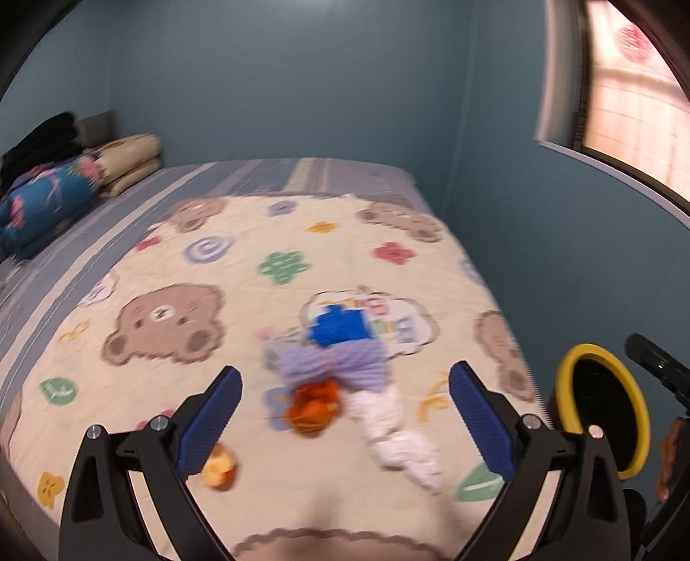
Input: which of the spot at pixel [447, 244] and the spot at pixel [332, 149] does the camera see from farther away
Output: spot at pixel [332, 149]
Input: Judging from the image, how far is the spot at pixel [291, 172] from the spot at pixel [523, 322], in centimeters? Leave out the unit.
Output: 122.4
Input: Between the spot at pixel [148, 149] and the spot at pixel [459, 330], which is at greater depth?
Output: spot at pixel [148, 149]
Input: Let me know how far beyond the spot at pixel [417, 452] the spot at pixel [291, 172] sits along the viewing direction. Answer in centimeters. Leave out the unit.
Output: 97.5
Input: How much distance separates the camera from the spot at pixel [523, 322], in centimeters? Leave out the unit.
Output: 80.7
